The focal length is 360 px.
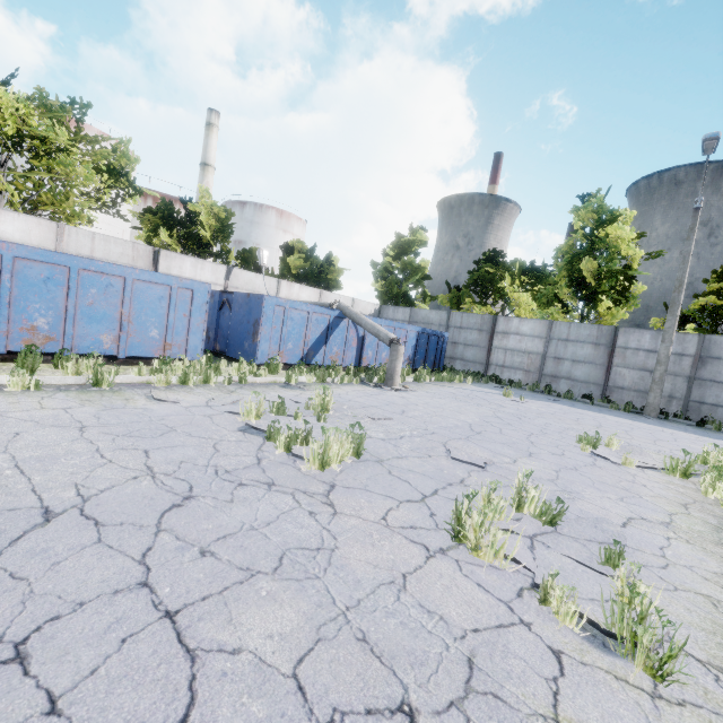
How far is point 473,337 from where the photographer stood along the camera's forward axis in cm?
2141

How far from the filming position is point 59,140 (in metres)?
13.1

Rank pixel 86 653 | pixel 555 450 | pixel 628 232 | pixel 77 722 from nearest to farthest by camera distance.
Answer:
pixel 77 722 < pixel 86 653 < pixel 555 450 < pixel 628 232

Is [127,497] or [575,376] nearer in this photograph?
[127,497]

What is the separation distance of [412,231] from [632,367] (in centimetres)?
1688

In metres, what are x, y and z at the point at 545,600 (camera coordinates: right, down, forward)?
(1.28, 1.66, 2.52)

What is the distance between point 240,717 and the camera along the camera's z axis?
1.53 m

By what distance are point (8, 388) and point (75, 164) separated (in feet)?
48.6

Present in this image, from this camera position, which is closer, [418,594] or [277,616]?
[277,616]

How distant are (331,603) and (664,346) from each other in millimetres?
17864

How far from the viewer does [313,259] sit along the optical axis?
1008 inches

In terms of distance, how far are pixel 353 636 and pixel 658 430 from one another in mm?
13480

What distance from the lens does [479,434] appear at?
7.31 meters

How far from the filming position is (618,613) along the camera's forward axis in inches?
87.0

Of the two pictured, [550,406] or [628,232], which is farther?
[628,232]

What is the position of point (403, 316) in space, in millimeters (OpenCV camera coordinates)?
(2913, -3069, 24859)

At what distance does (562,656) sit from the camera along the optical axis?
6.93 ft

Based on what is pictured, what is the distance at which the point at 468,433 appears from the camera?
23.8 feet

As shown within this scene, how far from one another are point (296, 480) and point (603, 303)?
66.2 ft

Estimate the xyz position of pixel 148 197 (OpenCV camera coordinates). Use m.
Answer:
(-42.67, -32.94, 72.44)

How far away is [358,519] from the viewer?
3.30m

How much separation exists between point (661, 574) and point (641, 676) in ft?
4.95

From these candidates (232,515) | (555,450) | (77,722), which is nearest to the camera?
(77,722)
